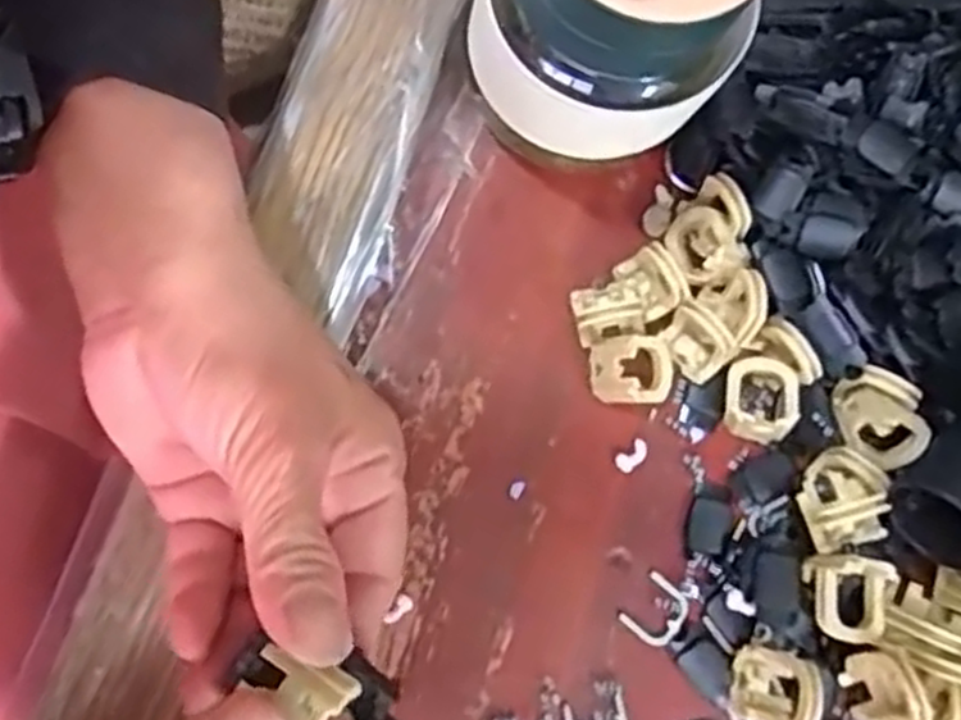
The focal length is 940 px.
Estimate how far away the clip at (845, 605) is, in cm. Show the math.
Edge pixels: (802, 578), (900, 578)
Actual size ~ 2.9 cm
Apparent size = 900 - 802 = 98 px
Depth = focal length * actual size / apparent size = 940 * 2.9 / 98 = 27.8 cm
